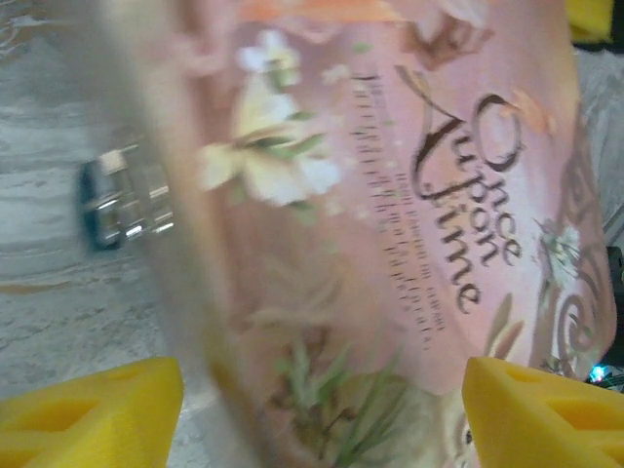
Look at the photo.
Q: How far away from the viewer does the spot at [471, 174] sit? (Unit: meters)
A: around 0.118 m
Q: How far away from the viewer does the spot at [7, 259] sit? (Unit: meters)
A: around 0.119 m
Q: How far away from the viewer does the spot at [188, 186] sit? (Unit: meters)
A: around 0.070 m
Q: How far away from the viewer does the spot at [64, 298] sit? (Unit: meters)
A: around 0.128 m
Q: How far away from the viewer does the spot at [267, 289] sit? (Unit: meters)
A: around 0.082 m
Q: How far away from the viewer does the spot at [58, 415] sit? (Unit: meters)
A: around 0.071 m
